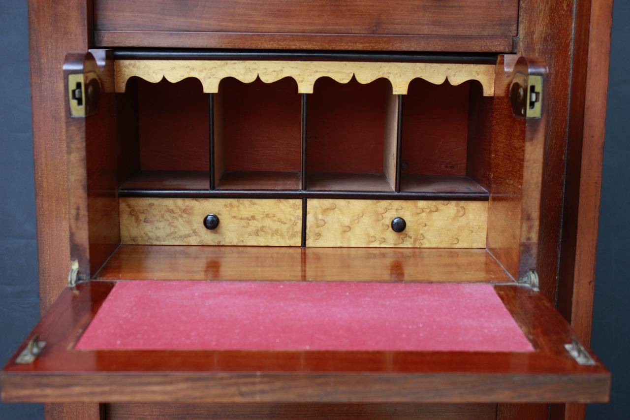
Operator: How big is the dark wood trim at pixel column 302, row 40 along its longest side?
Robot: 1.7 ft
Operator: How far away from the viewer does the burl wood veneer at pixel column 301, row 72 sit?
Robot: 4.5 ft
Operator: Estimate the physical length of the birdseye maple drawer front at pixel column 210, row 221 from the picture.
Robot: 0.7 ft
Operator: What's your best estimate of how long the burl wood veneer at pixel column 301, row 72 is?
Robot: 1.5 ft
